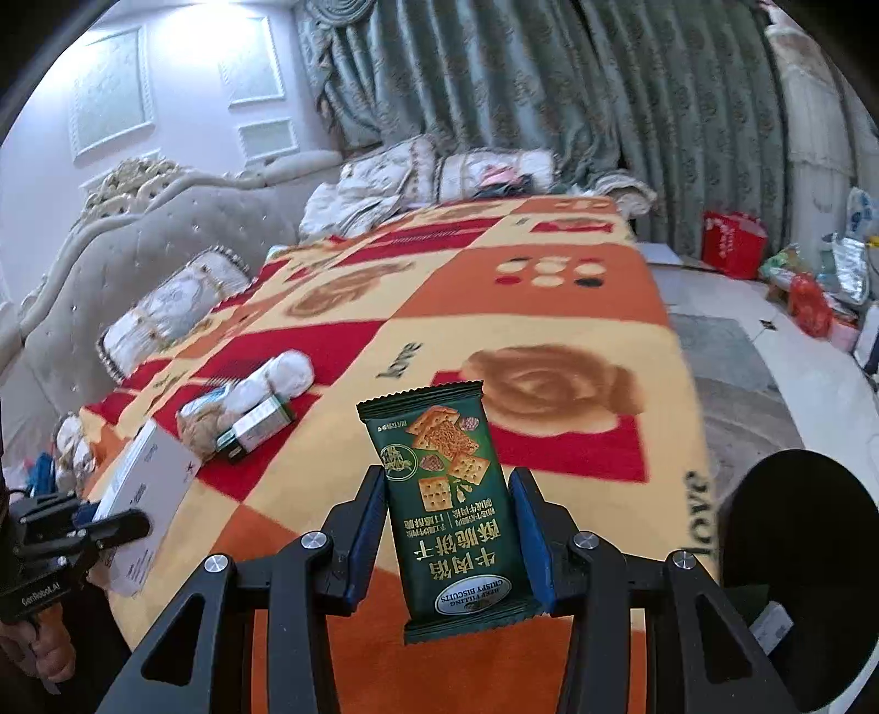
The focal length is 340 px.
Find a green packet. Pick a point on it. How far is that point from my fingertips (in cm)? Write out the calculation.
Where the fingertips would meet: pixel (444, 483), depth ≈ 12.9 cm
Green packet: pixel (451, 511), depth ≈ 10.5 cm
Forward = object depth − fingertip depth = 10.5 − 12.9 = -2.4 cm
Right of the fingertips ≈ 0.2 cm
Down from the fingertips ≈ 0.3 cm
Distance = √(forward² + right² + down²) = √((-2.4)² + 0.2² + 0.3²) = 2.4 cm
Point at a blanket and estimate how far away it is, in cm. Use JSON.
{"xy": [550, 308], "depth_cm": 33.3}
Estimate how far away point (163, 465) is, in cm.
14.8
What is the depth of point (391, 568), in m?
0.16
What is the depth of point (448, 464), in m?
0.11
